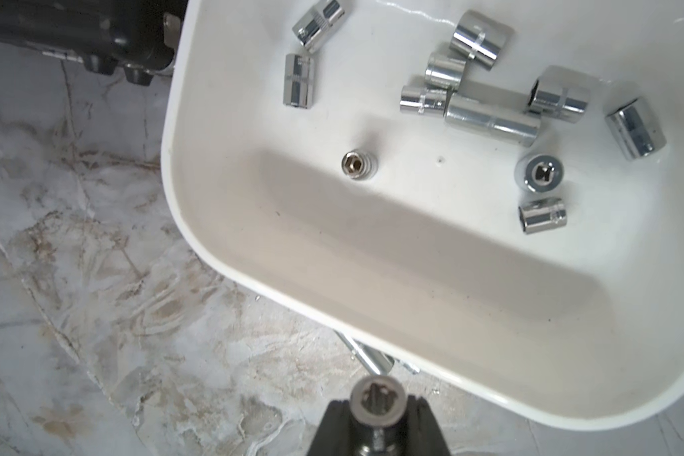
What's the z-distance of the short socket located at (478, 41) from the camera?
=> approximately 6.7 in
